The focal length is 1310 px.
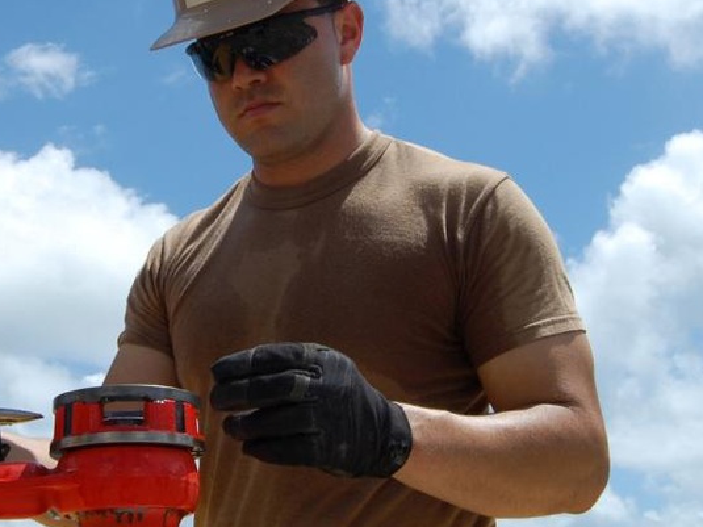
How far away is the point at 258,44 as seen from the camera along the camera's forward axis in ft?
8.43

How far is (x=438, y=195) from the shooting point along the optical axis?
2.55 meters

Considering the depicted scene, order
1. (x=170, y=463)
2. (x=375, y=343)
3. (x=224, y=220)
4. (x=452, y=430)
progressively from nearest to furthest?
(x=170, y=463) < (x=452, y=430) < (x=375, y=343) < (x=224, y=220)

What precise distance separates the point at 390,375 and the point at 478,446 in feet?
1.28

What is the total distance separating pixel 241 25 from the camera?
8.38 ft

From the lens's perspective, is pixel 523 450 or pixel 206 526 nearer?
pixel 523 450

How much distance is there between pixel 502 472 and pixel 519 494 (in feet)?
0.27

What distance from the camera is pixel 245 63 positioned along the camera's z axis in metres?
2.59

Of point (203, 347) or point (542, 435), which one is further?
point (203, 347)

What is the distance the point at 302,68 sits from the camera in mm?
2623

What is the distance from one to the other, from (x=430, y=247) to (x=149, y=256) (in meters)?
0.84

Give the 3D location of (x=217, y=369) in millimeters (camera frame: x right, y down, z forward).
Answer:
(-172, 137, 1686)

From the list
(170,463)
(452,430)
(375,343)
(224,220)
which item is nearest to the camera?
(170,463)

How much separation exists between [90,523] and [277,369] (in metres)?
0.30

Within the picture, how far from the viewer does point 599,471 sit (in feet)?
7.61

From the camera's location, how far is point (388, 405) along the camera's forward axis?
188cm

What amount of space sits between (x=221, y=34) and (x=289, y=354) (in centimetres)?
107

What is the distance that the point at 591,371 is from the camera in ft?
7.79

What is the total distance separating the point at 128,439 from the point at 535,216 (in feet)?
3.68

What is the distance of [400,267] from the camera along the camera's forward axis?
8.14ft

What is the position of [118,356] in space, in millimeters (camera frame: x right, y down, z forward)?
(-520, 209, 2942)

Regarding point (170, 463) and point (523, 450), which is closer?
point (170, 463)

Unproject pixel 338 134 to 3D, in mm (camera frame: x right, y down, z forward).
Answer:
(-27, -267, 2727)
